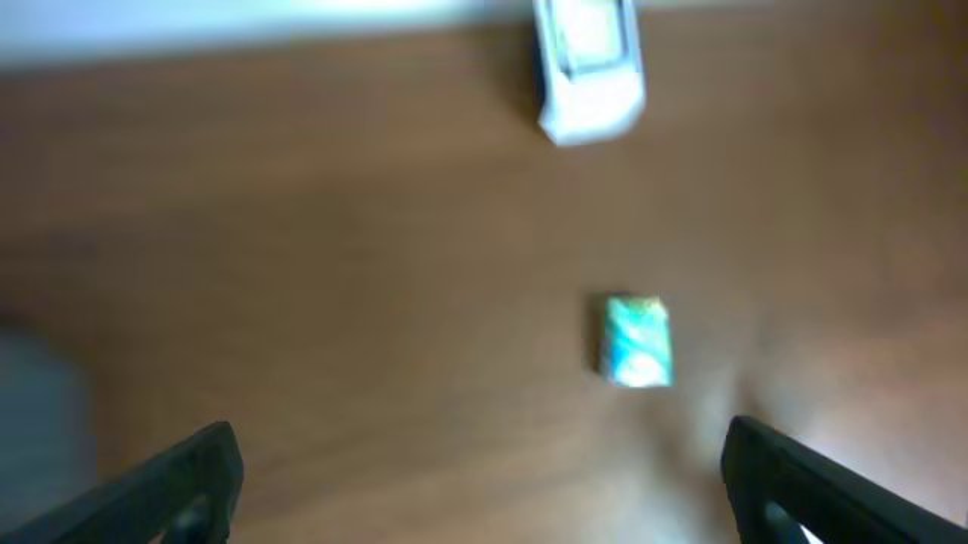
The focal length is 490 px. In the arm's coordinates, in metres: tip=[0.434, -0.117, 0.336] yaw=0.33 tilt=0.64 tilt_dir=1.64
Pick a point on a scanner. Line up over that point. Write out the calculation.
Scanner: pixel (589, 68)
Where the gripper would land: (408, 373)
Gap right in the image ~ 0.149 m
Gap up in the image ~ 0.272 m
Image right, in the arm's axes = (cos(yaw), sin(yaw)) = (cos(0.33), sin(0.33)) = (0.946, 0.324)
Image up, in the arm's axes = (-sin(yaw), cos(yaw)) = (-0.324, 0.946)
Move = gap right * image right + gap up * image up = 0.149 * (0.946, 0.324) + 0.272 * (-0.324, 0.946) = (0.053, 0.306) m
Goal = tip + move = (0.434, -0.117) + (0.053, 0.306) = (0.487, 0.189) m
Length of the move = sqrt(0.053**2 + 0.306**2) = 0.311 m
Lined up before the move (within 0.02 m)? 0.311 >= 0.02, so no
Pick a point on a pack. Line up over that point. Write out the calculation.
Pack: pixel (636, 340)
Where the gripper would land: (408, 373)
Gap right in the image ~ 0.205 m
Gap up in the image ~ 0.031 m
Image right, in the arm's axes = (cos(yaw), sin(yaw)) = (cos(0.33), sin(0.33)) = (0.946, 0.324)
Image up, in the arm's axes = (-sin(yaw), cos(yaw)) = (-0.324, 0.946)
Move = gap right * image right + gap up * image up = 0.205 * (0.946, 0.324) + 0.031 * (-0.324, 0.946) = (0.184, 0.096) m
Goal = tip + move = (0.434, -0.117) + (0.184, 0.096) = (0.618, -0.021) m
Length of the move = sqrt(0.184**2 + 0.096**2) = 0.208 m
Lined up before the move (within 0.02 m)? 0.208 >= 0.02, so no
